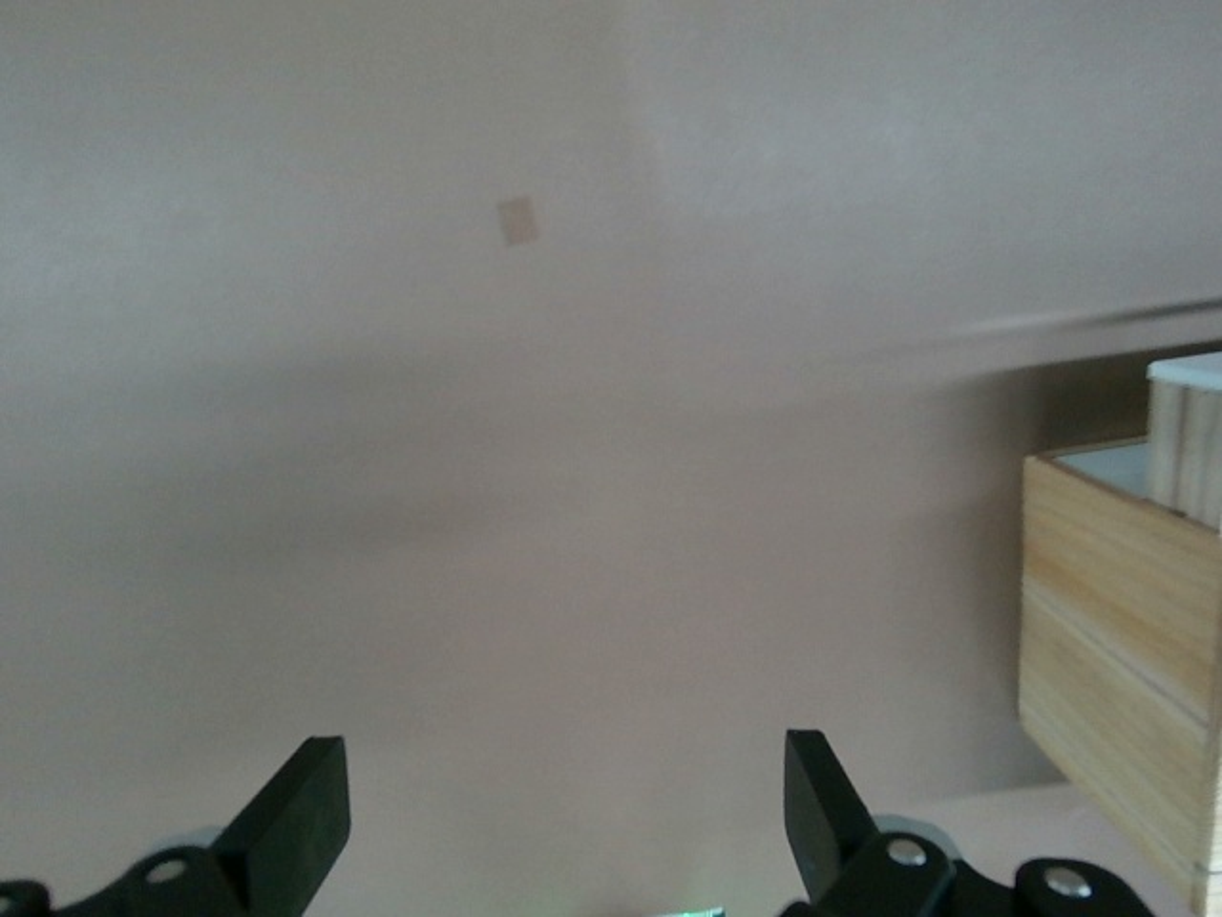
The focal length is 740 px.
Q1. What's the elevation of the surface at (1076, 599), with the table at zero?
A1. Around 0.072 metres

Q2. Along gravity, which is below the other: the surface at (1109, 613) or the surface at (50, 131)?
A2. The surface at (50, 131)

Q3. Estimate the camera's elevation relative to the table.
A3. Around 0.543 metres

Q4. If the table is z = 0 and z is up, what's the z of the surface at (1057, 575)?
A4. Around 0.047 metres

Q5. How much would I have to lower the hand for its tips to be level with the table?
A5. Around 0.405 metres

